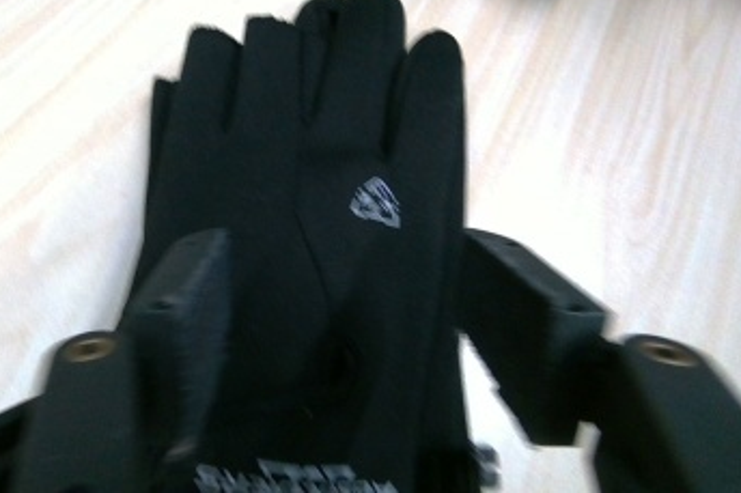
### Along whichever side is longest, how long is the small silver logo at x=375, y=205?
1.7 cm

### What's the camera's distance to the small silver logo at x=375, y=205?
14.2 cm

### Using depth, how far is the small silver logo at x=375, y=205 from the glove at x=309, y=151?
2.7 cm

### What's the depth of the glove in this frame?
14.8 cm

